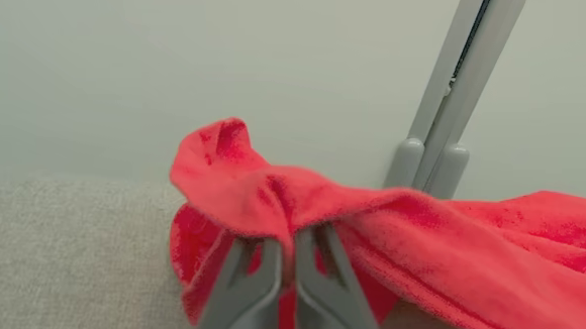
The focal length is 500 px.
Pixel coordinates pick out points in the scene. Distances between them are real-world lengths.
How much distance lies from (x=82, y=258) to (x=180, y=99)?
425mm

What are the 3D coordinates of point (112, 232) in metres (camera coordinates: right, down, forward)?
(-0.089, 0.034, 0.239)

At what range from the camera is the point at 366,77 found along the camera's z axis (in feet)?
2.11

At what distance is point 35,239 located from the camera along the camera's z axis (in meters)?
0.22

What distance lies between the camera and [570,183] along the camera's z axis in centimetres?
78.0

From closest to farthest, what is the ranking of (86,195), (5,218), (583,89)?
(5,218) → (86,195) → (583,89)

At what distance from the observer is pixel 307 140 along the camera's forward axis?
683mm

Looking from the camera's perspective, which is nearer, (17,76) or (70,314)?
(70,314)

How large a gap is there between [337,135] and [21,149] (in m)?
0.42

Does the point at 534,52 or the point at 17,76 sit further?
the point at 534,52

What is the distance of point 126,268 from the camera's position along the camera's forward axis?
0.22 meters

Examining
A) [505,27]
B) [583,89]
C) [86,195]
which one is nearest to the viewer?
[86,195]

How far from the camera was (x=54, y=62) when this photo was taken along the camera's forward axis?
1.879 feet

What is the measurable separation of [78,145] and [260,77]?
256 millimetres

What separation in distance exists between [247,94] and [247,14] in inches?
3.97

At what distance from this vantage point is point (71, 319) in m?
0.19

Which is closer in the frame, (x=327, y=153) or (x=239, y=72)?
(x=239, y=72)

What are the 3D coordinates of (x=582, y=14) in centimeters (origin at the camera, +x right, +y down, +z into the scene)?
(36.0, -18.7, 63.1)

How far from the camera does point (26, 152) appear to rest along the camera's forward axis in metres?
0.63

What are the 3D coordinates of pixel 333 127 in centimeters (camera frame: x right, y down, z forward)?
(5.6, -5.0, 67.8)

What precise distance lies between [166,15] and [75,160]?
234mm

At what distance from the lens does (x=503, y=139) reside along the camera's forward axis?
0.72m

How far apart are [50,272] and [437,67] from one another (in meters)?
0.56
